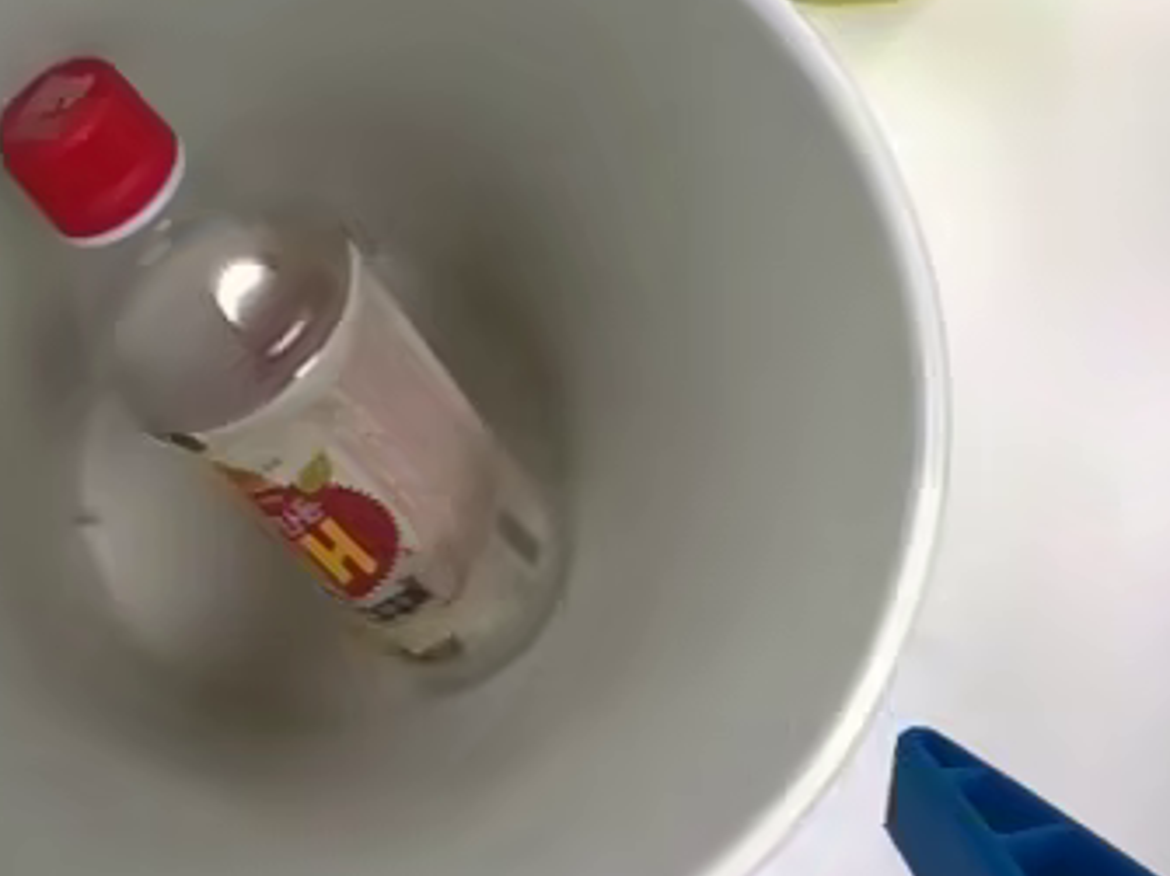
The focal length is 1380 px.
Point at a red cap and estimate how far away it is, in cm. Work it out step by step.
Position in the image: (82, 148)
Endpoints: (33, 84), (144, 214)
Size in the image = √((144 − 33)² + (214 − 84)²) = 171 px
Real size ≈ 3.4 cm
Distance from the camera = focal length × real size ÷ size in the image = 1380 × 3.4 ÷ 171 = 27.4 cm
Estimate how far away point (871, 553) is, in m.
0.237
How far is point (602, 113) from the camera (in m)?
0.299
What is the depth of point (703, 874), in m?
0.220
